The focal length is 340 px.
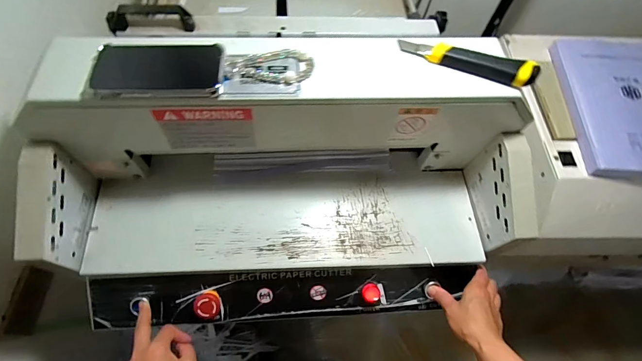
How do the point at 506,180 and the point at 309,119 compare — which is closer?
the point at 506,180

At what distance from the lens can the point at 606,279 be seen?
147.8 cm

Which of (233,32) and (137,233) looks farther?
(233,32)

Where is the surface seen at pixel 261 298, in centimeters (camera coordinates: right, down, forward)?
(-9.4, 18.4, 53.0)

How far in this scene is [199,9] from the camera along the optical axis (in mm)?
730

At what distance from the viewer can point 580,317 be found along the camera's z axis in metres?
1.447

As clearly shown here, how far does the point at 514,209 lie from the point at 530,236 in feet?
0.135

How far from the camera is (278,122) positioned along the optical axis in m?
0.551

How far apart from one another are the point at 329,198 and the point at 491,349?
0.294m

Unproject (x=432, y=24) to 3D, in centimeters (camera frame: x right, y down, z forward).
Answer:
(21.7, -30.6, 67.2)

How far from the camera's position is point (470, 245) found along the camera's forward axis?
0.555 meters

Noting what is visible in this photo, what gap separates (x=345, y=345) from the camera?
1.293 m

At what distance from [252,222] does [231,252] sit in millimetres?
56

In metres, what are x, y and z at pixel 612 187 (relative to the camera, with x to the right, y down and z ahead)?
(0.537, 0.012, 0.651)

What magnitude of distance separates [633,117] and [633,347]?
1.298m

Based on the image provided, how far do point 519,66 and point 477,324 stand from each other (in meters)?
0.335

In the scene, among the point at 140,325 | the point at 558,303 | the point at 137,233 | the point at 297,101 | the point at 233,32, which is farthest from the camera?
the point at 558,303

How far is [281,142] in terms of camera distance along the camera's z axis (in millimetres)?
562

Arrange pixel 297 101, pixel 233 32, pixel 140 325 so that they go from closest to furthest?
pixel 297 101 → pixel 140 325 → pixel 233 32

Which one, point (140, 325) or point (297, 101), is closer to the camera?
point (297, 101)

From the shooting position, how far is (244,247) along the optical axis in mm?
509

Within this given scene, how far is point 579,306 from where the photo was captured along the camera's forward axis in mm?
1457

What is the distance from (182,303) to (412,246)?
0.366 m
